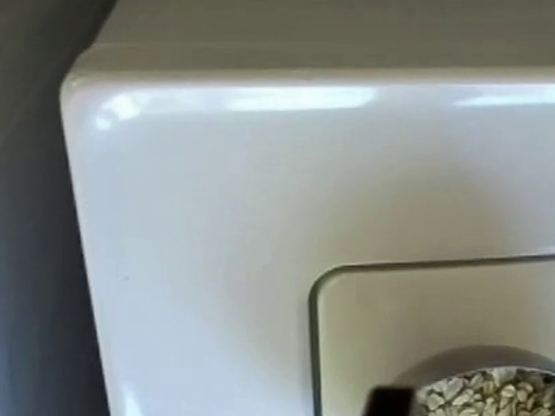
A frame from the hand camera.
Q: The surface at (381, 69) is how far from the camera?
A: About 0.38 m
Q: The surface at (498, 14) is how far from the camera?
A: About 0.48 m
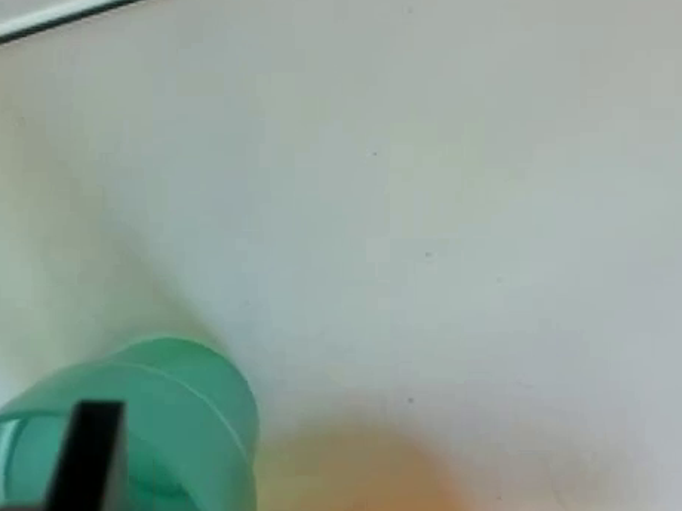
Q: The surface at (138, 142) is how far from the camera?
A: About 0.39 m
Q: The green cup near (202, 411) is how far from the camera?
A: About 0.31 m
